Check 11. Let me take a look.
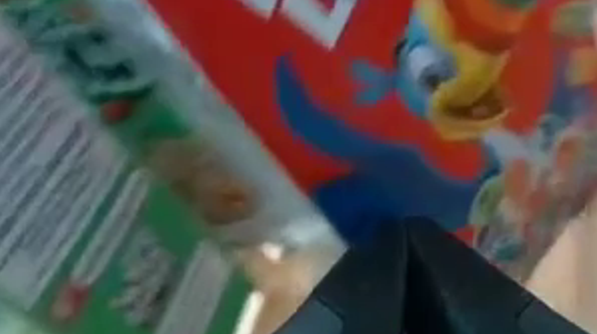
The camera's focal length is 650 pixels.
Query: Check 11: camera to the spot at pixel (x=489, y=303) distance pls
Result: Maybe 7.2 centimetres.
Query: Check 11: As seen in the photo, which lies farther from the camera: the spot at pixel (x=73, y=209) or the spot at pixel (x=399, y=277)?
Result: That would be the spot at pixel (x=73, y=209).
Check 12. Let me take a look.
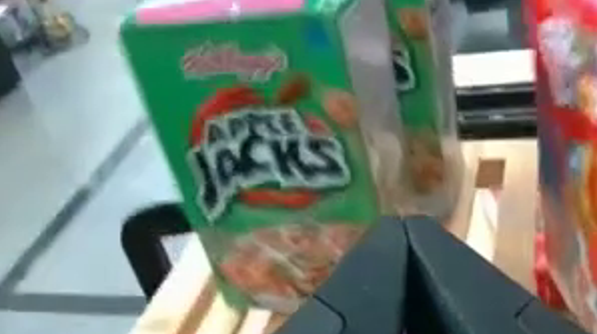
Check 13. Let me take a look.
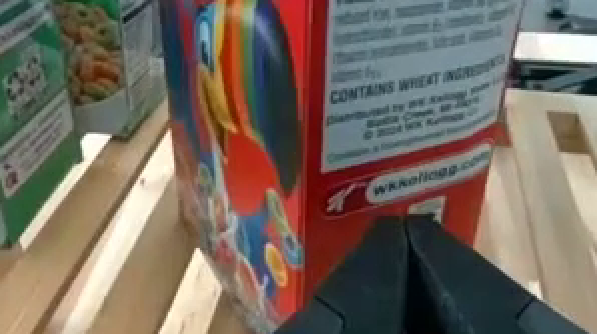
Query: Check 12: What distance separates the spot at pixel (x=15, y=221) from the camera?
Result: Around 235.9 centimetres.
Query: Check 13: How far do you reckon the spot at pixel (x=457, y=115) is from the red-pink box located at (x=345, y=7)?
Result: Just about 3.2 centimetres.
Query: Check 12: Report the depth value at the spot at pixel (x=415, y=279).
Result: It's 8.5 centimetres away.
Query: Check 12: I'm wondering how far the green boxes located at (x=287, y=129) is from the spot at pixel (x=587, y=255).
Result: I'd say 9.3 centimetres.
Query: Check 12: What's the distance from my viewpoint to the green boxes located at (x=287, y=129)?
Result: Somewhere near 20.0 centimetres.
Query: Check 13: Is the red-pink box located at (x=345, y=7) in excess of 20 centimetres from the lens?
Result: No
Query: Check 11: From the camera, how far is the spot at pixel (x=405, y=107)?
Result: Roughly 10.6 centimetres.
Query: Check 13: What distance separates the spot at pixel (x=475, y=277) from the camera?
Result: The camera is 7.9 centimetres from the spot at pixel (x=475, y=277).
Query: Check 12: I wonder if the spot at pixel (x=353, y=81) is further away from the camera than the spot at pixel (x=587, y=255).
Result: Yes
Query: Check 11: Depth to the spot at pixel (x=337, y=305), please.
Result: Estimated at 7.2 centimetres.
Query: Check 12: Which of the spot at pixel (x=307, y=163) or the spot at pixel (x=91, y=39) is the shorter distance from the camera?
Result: The spot at pixel (x=307, y=163), by the look of it.
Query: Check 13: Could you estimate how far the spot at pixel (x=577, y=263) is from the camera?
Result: Approximately 17.2 centimetres.
